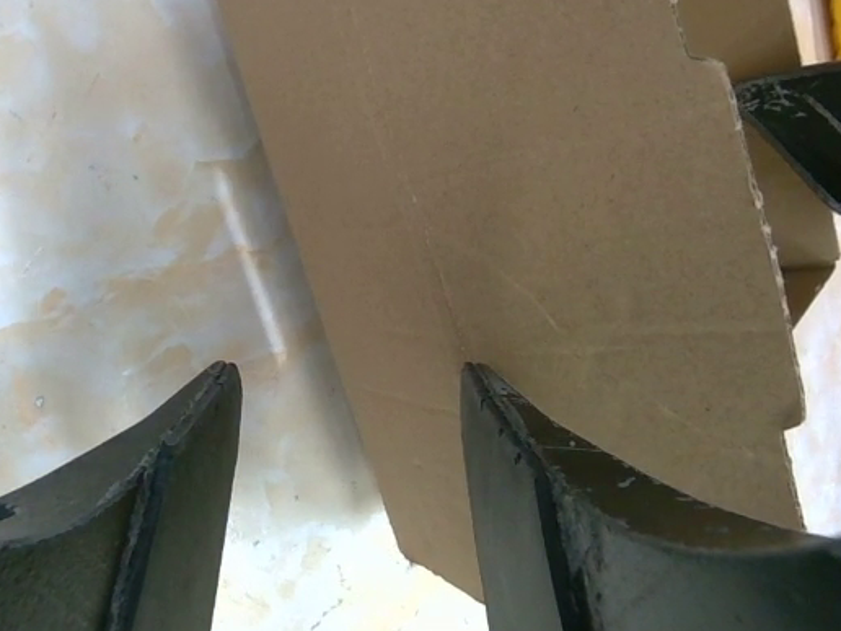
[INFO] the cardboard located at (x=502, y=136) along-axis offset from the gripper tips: 0.027 meters.
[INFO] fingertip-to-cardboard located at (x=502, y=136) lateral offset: Right by 0.029 meters.
